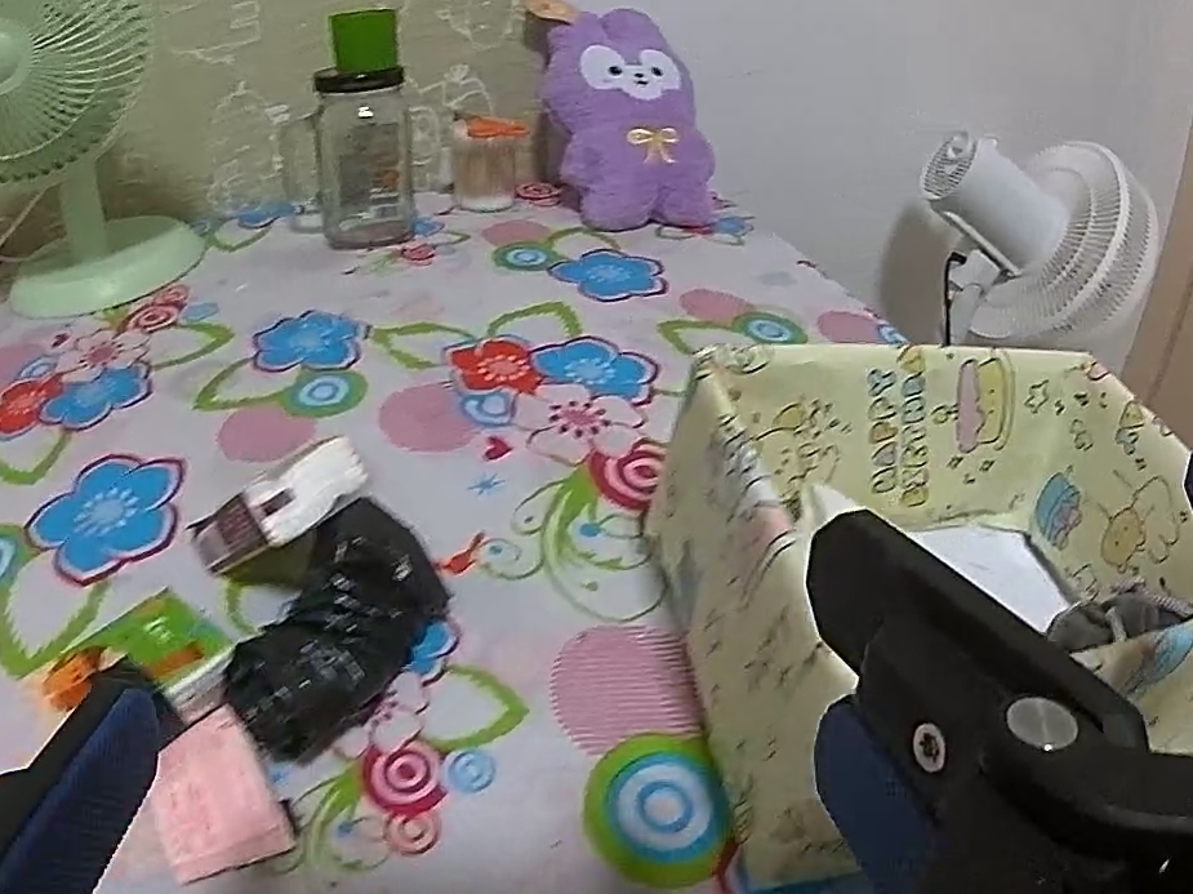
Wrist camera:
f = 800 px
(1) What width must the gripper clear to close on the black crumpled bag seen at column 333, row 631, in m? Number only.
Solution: 0.044
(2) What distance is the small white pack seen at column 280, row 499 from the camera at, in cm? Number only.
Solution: 26.9
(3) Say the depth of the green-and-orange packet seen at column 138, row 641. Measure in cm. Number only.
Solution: 24.6
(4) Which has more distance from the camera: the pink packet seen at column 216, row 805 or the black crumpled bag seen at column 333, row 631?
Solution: black crumpled bag
